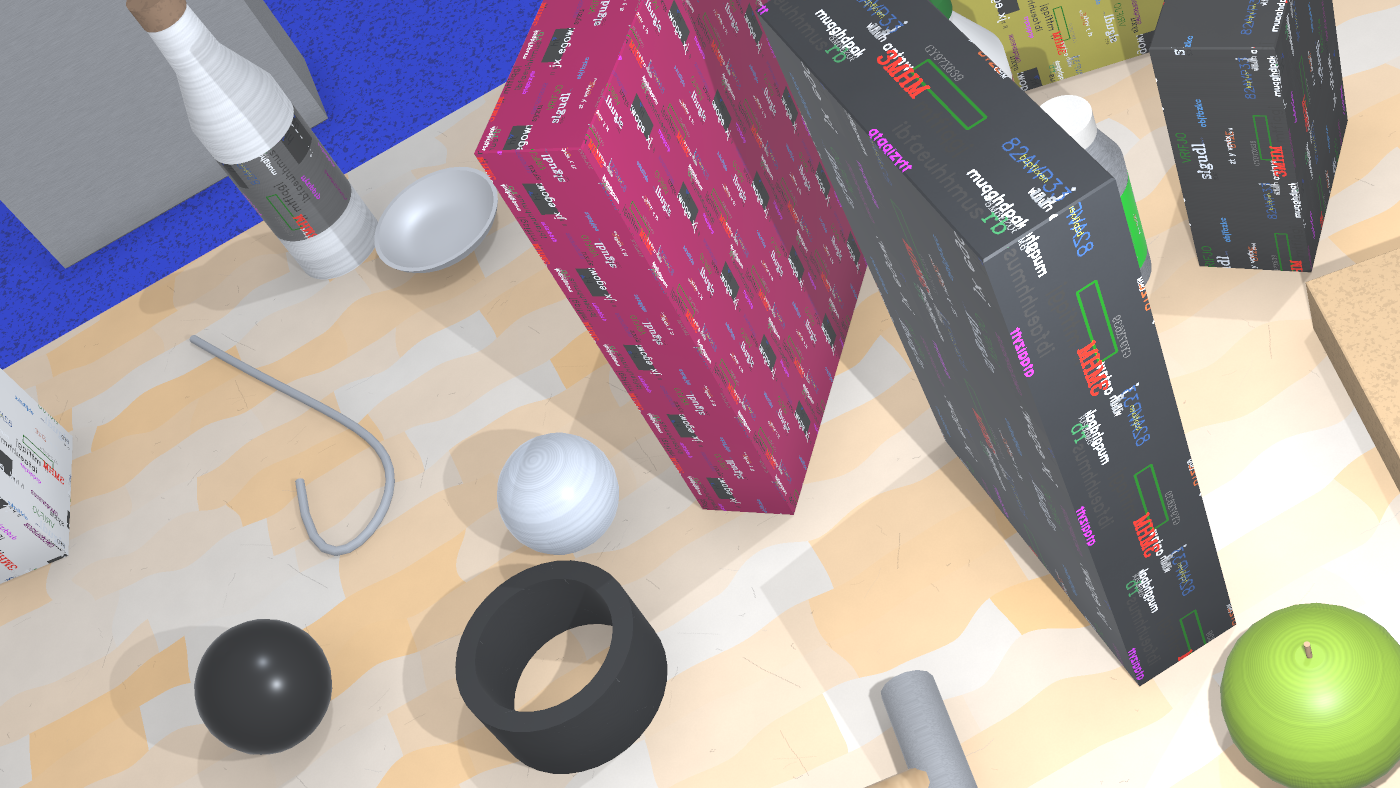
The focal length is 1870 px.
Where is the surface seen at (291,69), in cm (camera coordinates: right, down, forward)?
(-50.6, -40.2, 231.4)

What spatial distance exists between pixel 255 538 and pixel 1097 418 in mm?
592

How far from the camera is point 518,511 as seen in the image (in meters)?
0.99

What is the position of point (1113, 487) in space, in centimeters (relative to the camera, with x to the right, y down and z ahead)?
(16.8, 3.8, 75.6)

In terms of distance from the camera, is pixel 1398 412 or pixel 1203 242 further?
pixel 1203 242

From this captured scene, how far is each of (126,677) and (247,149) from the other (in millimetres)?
328

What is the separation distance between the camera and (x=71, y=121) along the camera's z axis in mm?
2253

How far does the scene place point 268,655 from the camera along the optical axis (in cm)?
98.1

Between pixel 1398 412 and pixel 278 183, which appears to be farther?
pixel 278 183

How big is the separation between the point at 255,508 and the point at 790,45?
55.0cm

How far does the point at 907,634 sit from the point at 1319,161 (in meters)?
0.33

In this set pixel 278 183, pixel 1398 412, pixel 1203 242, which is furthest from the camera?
pixel 278 183

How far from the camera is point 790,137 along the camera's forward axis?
97.9 cm

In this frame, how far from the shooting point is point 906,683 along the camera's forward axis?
0.88 metres

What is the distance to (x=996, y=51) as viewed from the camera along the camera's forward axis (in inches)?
38.23

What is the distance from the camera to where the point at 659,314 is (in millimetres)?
872

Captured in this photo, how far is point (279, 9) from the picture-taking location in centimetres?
257.5
